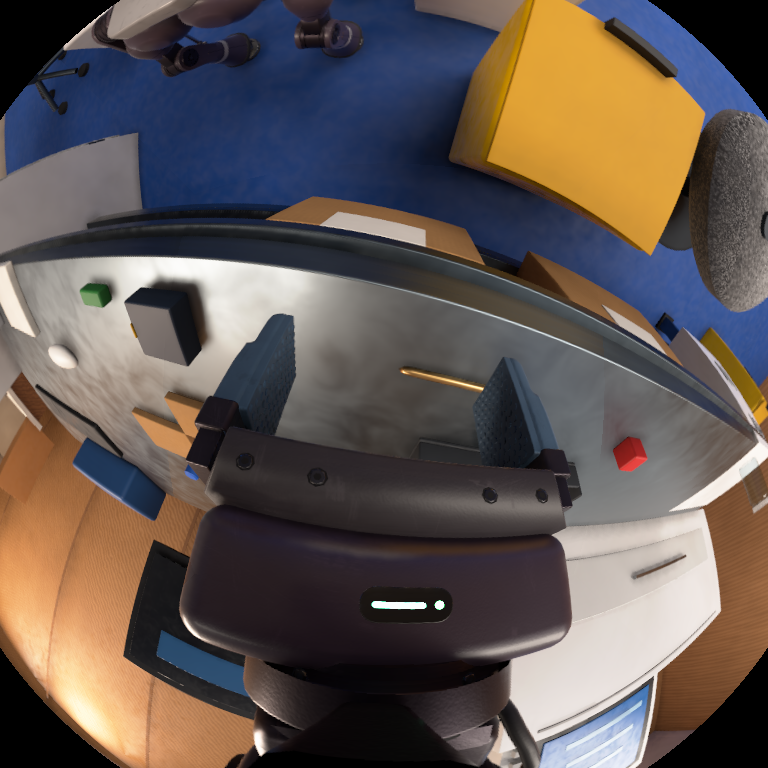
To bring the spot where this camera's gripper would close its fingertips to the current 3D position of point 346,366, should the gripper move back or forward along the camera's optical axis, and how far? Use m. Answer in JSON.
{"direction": "forward", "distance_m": 0.077}

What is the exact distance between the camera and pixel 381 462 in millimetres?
66

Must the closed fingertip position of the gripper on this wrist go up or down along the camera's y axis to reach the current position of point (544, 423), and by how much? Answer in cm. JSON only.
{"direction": "down", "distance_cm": 2.4}

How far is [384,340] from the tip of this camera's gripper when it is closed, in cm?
5.9

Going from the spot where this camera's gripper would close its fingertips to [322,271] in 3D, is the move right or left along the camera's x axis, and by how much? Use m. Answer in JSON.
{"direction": "left", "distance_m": 0.042}

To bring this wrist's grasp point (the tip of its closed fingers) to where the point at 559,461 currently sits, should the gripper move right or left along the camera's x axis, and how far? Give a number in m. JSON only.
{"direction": "right", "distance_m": 0.056}

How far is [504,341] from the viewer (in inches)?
6.83

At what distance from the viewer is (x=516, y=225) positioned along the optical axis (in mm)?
741

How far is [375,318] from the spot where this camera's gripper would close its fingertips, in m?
0.056

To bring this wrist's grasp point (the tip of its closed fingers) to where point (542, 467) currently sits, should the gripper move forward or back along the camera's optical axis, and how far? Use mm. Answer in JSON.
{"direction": "back", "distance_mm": 48}

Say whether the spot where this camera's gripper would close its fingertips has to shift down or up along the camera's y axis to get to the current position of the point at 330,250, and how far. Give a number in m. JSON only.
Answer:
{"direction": "up", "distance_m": 0.085}

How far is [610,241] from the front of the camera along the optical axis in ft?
2.231

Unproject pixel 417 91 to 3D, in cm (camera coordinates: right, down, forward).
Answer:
(9.4, -82.5, 47.8)

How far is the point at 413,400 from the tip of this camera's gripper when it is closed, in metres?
0.099

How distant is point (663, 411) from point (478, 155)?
398 millimetres

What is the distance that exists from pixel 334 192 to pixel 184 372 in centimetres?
78.3

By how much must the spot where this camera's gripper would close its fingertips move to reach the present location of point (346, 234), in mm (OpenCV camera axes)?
(-31, -96, 45)

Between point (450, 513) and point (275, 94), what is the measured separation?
3.521ft

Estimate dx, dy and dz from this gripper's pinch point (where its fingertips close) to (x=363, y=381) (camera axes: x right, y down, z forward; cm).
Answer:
(-2.1, 0.7, 8.6)

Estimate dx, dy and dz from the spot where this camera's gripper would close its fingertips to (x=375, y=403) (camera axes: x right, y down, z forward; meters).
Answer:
(-0.012, 0.025, 0.103)
